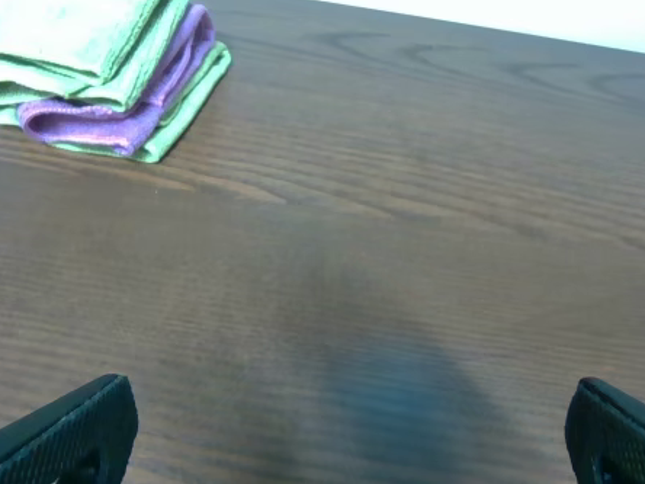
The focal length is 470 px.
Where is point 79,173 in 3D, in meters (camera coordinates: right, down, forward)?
(-0.161, -0.045, 0.320)

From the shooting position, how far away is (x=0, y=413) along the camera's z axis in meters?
0.214

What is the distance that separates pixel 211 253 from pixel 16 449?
220 millimetres

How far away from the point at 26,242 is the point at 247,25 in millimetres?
320

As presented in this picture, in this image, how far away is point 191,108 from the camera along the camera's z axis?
0.362 metres

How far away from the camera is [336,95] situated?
41.4cm

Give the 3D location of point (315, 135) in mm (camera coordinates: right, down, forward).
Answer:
(-5, -84, 371)

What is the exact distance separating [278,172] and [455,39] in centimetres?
31.1

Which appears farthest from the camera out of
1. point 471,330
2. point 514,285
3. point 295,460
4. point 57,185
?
point 57,185

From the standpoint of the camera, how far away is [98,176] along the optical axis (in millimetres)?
319

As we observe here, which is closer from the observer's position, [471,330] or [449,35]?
[471,330]

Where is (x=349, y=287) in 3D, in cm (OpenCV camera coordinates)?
(1.6, 2.6, 27.7)

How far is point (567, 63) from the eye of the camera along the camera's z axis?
20.03 inches

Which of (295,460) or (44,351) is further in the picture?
(44,351)

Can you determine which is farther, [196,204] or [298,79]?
[298,79]

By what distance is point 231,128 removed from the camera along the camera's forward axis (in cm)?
36.8

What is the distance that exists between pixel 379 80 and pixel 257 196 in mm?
196

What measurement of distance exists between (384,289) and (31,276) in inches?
7.67

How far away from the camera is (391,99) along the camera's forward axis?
419mm

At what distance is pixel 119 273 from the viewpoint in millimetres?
269

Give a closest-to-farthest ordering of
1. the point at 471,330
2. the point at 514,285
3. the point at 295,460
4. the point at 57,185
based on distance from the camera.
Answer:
the point at 295,460
the point at 471,330
the point at 514,285
the point at 57,185

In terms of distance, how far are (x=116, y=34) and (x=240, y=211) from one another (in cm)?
13.3

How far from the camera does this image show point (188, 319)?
25.4 cm
